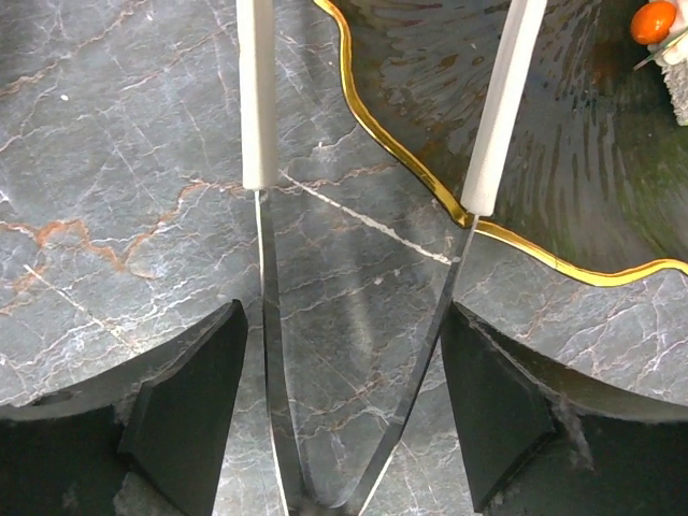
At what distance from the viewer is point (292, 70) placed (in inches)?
6.39

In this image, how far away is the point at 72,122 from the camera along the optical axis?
155 millimetres

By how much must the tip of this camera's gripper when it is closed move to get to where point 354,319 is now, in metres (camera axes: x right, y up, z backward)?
(0.004, -0.004, -0.012)

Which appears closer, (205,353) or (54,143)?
(205,353)

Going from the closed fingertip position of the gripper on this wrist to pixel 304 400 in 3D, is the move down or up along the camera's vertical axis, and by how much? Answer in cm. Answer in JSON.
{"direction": "down", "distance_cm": 3.1}

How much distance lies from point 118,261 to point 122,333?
2.4 centimetres

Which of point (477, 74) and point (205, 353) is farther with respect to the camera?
point (477, 74)

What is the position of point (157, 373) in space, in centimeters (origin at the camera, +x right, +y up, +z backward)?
(-3.6, -2.2, -8.9)

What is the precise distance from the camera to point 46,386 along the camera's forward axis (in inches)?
5.95

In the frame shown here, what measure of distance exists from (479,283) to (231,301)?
3.40 inches

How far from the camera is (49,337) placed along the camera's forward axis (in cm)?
15.2

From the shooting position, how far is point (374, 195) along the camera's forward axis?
16.3 cm

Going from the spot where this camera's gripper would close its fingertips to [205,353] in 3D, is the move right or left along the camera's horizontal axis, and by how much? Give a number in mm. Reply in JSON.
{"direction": "left", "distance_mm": 31}

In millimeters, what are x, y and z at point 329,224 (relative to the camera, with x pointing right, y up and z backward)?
(-5, 12, -161)

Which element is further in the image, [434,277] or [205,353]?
[434,277]

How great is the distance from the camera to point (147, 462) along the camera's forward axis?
7.7 centimetres

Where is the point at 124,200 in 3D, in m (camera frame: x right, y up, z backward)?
(-0.073, 0.019, -0.155)

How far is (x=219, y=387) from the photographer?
119 mm

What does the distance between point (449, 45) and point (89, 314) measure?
0.493 ft

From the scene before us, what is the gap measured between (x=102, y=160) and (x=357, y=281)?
9.5cm

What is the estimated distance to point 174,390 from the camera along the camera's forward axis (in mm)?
88

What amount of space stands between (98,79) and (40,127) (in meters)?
0.025

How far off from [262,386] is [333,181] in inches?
2.93

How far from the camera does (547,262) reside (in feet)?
0.423

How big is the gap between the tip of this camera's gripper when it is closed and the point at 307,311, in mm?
16
